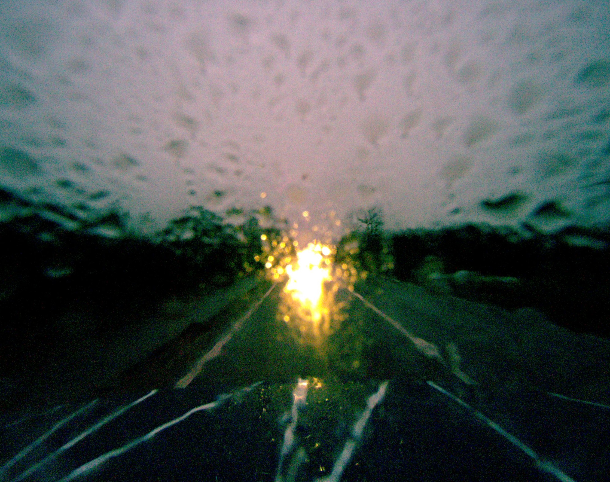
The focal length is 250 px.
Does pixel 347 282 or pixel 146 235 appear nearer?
pixel 347 282

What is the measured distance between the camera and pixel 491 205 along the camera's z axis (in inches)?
77.1

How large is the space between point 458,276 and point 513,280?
4.50m

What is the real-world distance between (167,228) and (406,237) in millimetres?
62181

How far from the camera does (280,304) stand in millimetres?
8372

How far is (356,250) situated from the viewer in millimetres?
48117

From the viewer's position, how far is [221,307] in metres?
8.80

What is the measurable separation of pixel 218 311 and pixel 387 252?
32175 millimetres

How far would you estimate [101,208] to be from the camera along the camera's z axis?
53.9m

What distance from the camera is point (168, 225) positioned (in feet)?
222

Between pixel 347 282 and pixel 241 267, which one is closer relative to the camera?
pixel 347 282

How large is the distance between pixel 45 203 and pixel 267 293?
73.3 meters

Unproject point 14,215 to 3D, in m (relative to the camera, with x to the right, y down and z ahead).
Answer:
(-46.54, -3.98, 39.58)

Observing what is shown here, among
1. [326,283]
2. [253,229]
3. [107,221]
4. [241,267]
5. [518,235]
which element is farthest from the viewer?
[107,221]

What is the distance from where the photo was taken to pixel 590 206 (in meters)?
18.6

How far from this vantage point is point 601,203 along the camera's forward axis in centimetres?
1809

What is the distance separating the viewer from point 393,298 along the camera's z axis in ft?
29.4

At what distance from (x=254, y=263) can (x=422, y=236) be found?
35.4 meters

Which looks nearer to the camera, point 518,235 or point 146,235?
point 518,235

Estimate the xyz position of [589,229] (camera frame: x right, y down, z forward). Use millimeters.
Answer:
(42818, -1531, 37873)

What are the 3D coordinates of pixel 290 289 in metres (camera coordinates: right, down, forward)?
(-0.68, 2.32, 11.53)

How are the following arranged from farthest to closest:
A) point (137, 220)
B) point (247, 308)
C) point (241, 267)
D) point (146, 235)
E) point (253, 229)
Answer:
1. point (137, 220)
2. point (146, 235)
3. point (253, 229)
4. point (241, 267)
5. point (247, 308)

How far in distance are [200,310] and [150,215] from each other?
249ft
